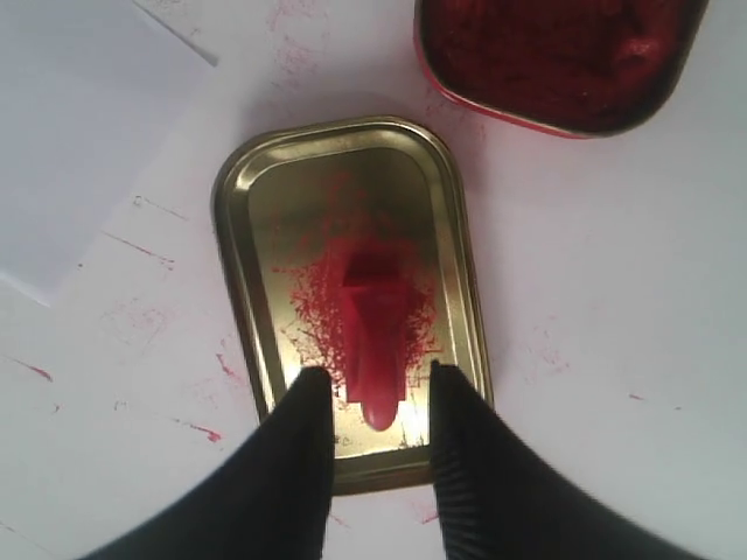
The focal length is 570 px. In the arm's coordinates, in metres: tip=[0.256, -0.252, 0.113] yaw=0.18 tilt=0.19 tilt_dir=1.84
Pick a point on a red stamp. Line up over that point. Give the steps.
Red stamp: at (376, 337)
Where the gripper would land: (380, 318)
Offset right in the image: about -0.001 m
Offset up in the image: about -0.005 m
Image right, in the arm's axes = (cos(yaw), sin(yaw)) = (cos(0.18), sin(0.18)) = (0.984, 0.179)
Image up, in the arm's axes = (-sin(yaw), cos(yaw)) = (-0.179, 0.984)
Move = offset right * image right + offset up * image up = -0.001 * (0.984, 0.179) + (-0.005) * (-0.179, 0.984) = (0.000, -0.005) m
Target = tip + move = (0.256, -0.252) + (0.000, -0.005) = (0.256, -0.257) m
Length of the move = sqrt(0.000^2 + (-0.005)^2) = 0.005 m
Lined up before moving (within 0.02 m)? 0.005 < 0.02, so yes
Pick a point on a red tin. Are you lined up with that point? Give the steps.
Red tin: at (549, 57)
Where the gripper would land: (380, 318)
Offset right in the image: about 0.053 m
Offset up in the image: about 0.082 m
Image right, in the arm's axes = (cos(yaw), sin(yaw)) = (cos(0.18), sin(0.18)) = (0.984, 0.179)
Image up, in the arm's axes = (-sin(yaw), cos(yaw)) = (-0.179, 0.984)
Move = offset right * image right + offset up * image up = 0.053 * (0.984, 0.179) + 0.082 * (-0.179, 0.984) = (0.037, 0.090) m
Target = tip + move = (0.256, -0.252) + (0.037, 0.090) = (0.293, -0.162) m
Length of the move = sqrt(0.037^2 + 0.090^2) = 0.097 m
Lined up (within 0.02 m)? 0.097 >= 0.02, so no
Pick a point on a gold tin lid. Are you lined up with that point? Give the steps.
Gold tin lid: at (234, 233)
Where the gripper would land: (380, 318)
Offset right in the image: about -0.051 m
Offset up in the image: about 0.023 m
Image right, in the arm's axes = (cos(yaw), sin(yaw)) = (cos(0.18), sin(0.18)) = (0.984, 0.179)
Image up, in the arm's axes = (-sin(yaw), cos(yaw)) = (-0.179, 0.984)
Move = offset right * image right + offset up * image up = -0.051 * (0.984, 0.179) + 0.023 * (-0.179, 0.984) = (-0.054, 0.014) m
Target = tip + move = (0.256, -0.252) + (-0.054, 0.014) = (0.202, -0.238) m
Length of the move = sqrt((-0.054)^2 + 0.014^2) = 0.056 m
Lined up (within 0.02 m)? 0.056 >= 0.02, so no
